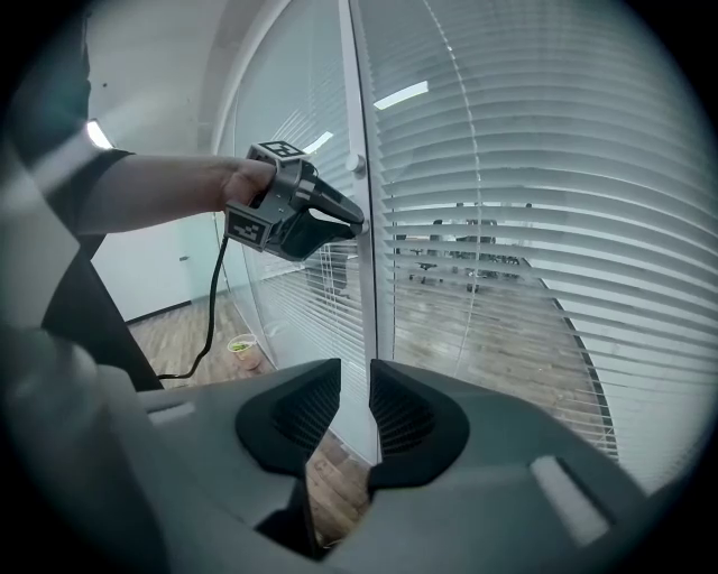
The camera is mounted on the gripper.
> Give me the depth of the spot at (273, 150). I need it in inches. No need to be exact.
7
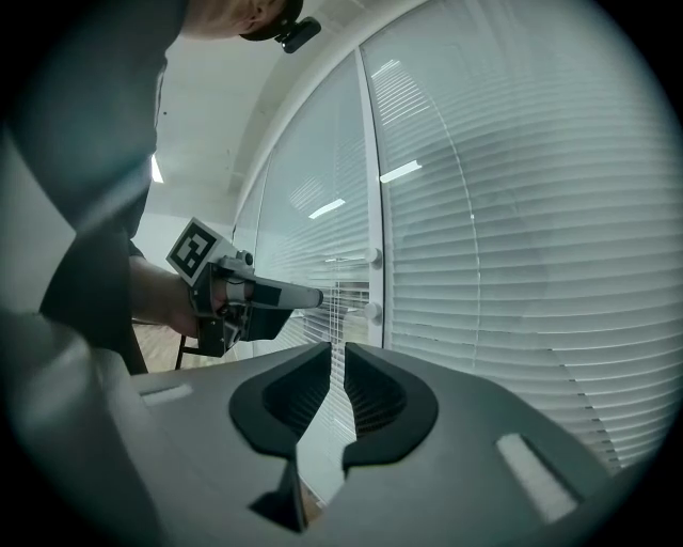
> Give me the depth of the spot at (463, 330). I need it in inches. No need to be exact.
8
